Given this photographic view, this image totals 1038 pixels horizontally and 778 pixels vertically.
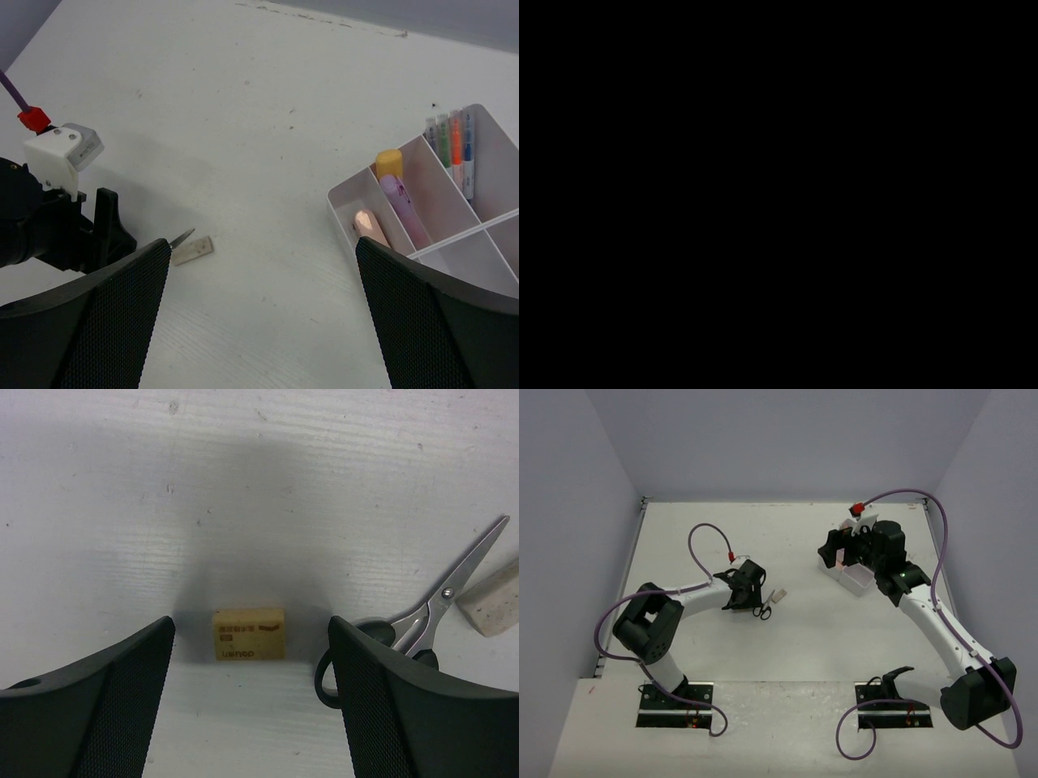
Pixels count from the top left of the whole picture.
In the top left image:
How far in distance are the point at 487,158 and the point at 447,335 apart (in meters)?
0.269

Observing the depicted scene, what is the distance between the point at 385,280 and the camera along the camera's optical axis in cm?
11.5

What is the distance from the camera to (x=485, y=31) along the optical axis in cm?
44.0

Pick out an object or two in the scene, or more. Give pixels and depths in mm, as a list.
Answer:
- white divided plastic box (466, 233): 258 mm

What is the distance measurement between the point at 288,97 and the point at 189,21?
250mm

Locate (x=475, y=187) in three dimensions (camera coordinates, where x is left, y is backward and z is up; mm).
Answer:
(-210, -316, 12)

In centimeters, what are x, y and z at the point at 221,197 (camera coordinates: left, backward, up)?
(6.0, -43.2, 0.3)

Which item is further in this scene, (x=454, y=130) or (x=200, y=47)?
(x=200, y=47)

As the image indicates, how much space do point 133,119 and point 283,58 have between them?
0.254 meters

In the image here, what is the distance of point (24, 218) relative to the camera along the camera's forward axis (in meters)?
0.272

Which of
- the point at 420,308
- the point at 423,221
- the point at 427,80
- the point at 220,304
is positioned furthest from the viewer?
the point at 427,80

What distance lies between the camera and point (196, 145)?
0.466 meters

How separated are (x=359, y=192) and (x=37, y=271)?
17.86 inches

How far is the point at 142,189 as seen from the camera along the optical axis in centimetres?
45.9

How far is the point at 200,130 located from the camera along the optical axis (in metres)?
0.473

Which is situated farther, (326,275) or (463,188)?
(326,275)

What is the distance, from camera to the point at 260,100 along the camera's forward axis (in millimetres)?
470

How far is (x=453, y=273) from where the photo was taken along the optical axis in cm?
33.7
